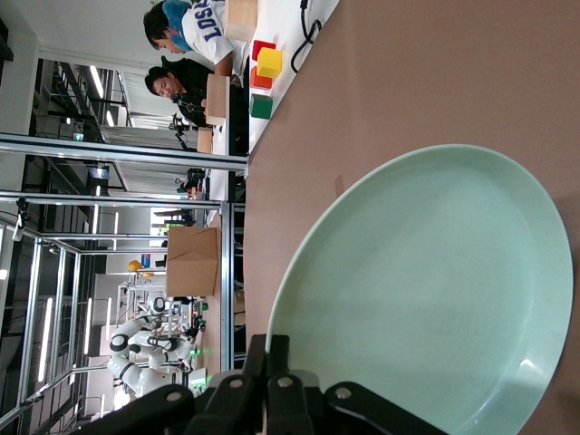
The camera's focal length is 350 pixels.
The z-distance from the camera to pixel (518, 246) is 18.1 cm.
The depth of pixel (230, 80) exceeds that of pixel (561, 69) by 168.6 cm.
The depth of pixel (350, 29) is 47.9 cm.
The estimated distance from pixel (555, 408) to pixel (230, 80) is 196.6 cm.
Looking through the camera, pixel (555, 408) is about 20.8 cm away.
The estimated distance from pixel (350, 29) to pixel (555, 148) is 35.5 cm.
